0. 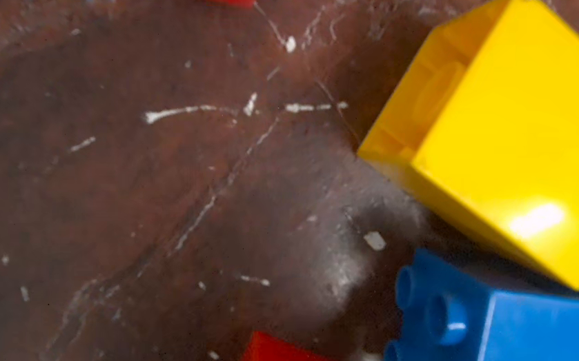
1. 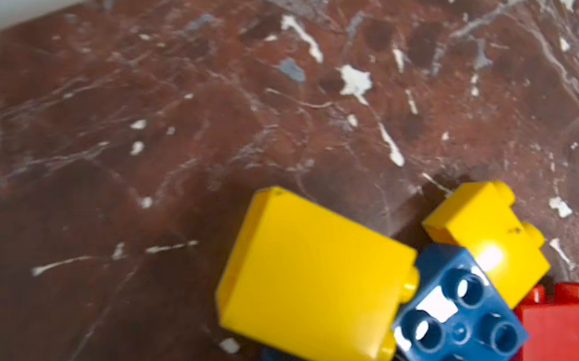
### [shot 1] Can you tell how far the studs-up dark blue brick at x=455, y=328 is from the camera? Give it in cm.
Roughly 12.7 cm.

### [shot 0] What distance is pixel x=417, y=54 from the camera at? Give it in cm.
Roughly 10.3 cm from the viewpoint.

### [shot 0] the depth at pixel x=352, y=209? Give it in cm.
Approximately 10.5 cm.

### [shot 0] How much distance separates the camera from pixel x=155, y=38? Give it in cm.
Roughly 9.6 cm.

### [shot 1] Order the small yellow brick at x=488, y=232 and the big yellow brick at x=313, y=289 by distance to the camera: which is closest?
the big yellow brick

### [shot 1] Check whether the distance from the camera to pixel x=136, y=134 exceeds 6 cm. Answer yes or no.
yes

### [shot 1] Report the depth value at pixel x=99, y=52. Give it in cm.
13.0 cm.

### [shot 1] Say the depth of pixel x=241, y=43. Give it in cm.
It's 13.8 cm away.

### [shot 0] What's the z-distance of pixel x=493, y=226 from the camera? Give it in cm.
About 7.7 cm.

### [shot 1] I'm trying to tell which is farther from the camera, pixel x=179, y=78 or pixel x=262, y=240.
Pixel x=179, y=78 sits farther back.

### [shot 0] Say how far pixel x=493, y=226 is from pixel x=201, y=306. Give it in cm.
Straight line: 6.2 cm.

